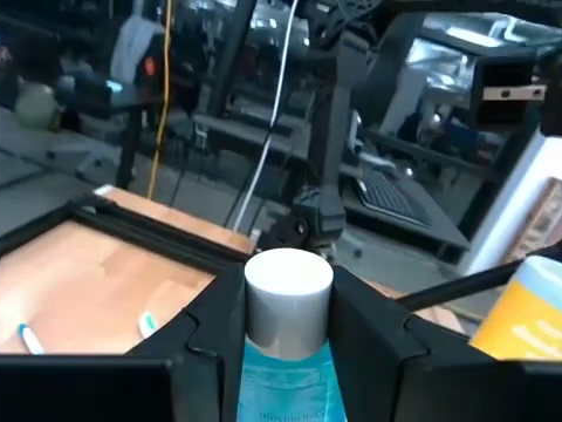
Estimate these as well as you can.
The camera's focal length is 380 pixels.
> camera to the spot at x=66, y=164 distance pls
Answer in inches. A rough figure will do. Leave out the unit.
109
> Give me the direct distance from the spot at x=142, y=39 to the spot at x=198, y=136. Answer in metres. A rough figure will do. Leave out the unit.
2.20
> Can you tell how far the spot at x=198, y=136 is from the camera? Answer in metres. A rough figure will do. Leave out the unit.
1.02
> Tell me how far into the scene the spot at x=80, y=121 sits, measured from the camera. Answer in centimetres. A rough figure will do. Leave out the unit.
310
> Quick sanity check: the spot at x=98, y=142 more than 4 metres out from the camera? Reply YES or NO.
NO
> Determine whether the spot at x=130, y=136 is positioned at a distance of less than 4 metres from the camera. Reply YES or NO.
YES
